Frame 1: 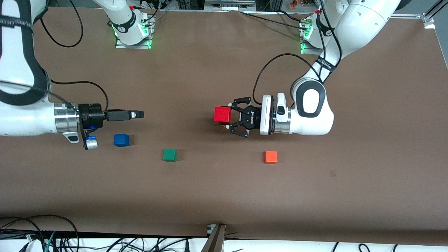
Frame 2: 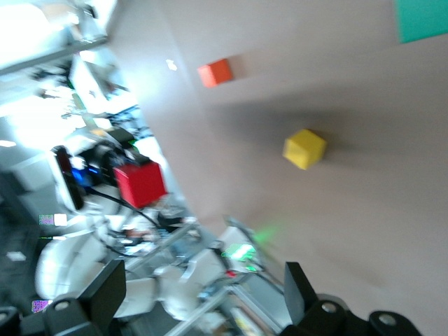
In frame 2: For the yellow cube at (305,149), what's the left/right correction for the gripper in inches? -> 6.3 right
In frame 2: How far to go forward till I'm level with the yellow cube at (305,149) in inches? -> 13.3
